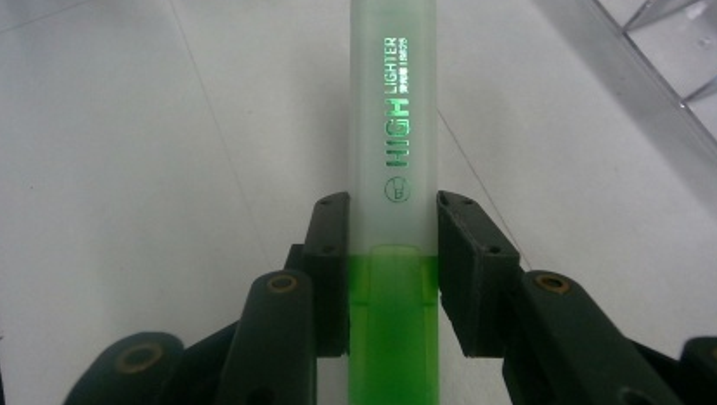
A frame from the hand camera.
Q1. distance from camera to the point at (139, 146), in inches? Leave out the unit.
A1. 6.6

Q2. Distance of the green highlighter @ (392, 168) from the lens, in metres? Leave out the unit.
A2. 0.086

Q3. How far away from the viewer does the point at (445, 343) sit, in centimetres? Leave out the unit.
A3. 13.7

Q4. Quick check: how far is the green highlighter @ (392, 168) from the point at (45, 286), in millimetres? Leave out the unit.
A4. 155

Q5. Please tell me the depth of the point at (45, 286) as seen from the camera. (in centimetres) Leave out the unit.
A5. 15.1

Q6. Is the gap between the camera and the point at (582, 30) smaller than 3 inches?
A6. no

